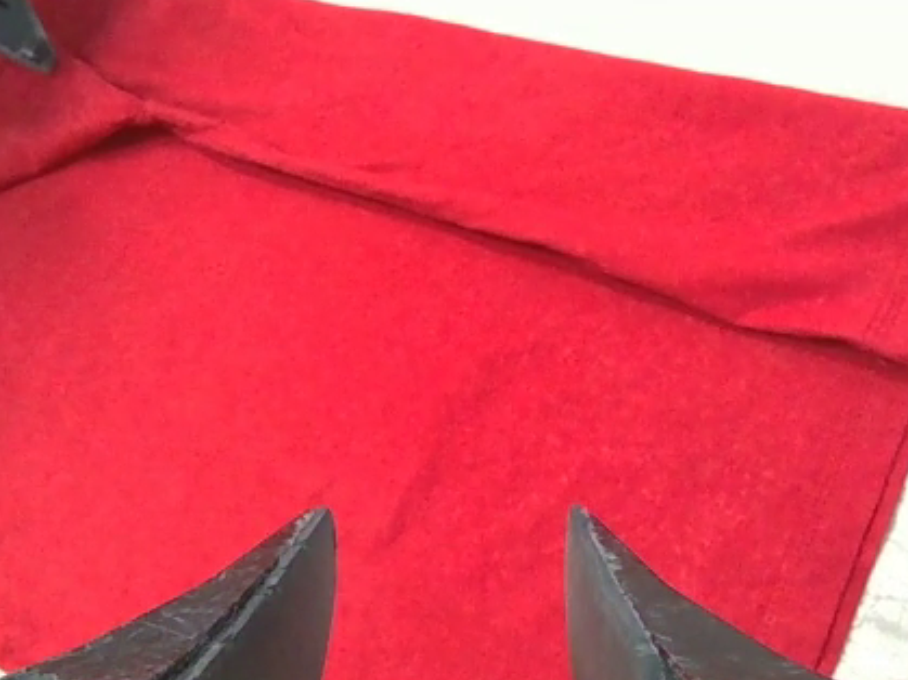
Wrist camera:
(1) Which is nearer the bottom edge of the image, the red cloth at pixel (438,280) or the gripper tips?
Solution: The gripper tips
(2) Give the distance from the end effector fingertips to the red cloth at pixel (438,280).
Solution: About 26 cm
